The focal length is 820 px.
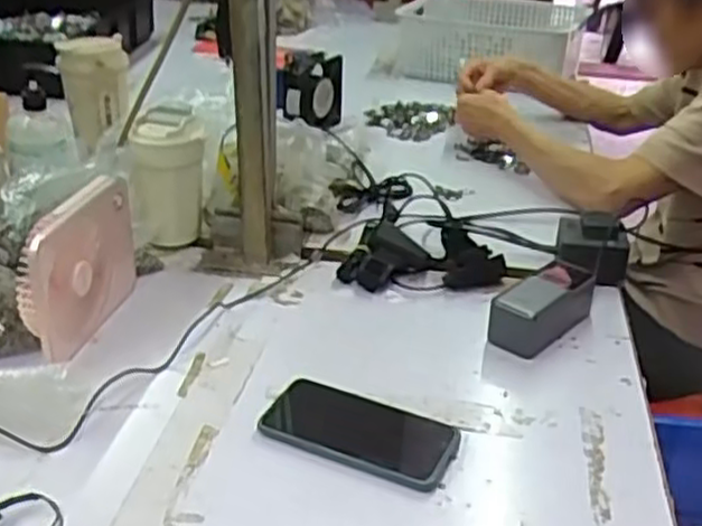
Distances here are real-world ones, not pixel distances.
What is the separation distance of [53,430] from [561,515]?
0.415 meters

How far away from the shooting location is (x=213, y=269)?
0.969 meters

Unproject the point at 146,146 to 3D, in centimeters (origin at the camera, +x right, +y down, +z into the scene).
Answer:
(-22.7, -12.9, 91.4)

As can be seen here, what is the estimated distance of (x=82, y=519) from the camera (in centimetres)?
61.7

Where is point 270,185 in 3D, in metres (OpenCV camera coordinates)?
(-0.089, -0.086, 0.913)

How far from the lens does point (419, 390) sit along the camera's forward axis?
2.419ft

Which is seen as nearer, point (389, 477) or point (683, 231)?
point (389, 477)

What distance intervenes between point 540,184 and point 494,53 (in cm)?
48.6

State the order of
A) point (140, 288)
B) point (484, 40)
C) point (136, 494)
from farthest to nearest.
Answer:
point (484, 40) > point (140, 288) > point (136, 494)

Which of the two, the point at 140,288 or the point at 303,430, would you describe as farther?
the point at 140,288

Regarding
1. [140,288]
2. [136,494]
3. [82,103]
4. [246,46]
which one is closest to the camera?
[136,494]

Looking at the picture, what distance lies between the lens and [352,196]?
1071 mm

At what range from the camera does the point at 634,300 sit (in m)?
1.192

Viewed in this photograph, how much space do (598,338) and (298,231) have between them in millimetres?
357

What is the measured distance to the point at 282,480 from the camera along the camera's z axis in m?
0.651

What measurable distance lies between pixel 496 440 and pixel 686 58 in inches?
38.01

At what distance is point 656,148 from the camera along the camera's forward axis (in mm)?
1064

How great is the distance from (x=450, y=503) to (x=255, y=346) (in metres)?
0.273

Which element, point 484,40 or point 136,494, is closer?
point 136,494

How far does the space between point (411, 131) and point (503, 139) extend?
16.4 centimetres

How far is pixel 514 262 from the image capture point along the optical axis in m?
0.964

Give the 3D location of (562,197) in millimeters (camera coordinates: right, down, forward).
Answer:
(287, -89, 1103)

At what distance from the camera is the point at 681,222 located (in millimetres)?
1162
